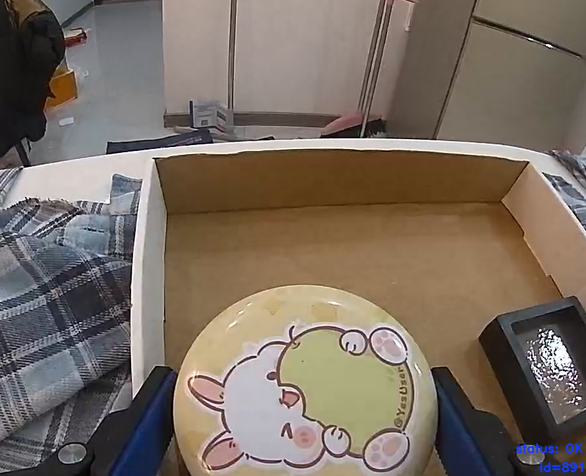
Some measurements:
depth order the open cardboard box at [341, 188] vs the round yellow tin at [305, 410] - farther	the open cardboard box
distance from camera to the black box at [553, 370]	16.8cm
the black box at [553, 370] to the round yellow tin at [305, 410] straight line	15.4cm
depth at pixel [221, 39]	137.6cm
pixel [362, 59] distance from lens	148.6cm
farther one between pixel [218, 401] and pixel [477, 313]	pixel [477, 313]
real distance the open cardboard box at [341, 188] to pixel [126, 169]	14.4cm
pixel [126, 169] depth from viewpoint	25.7cm
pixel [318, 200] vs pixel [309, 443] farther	pixel [318, 200]
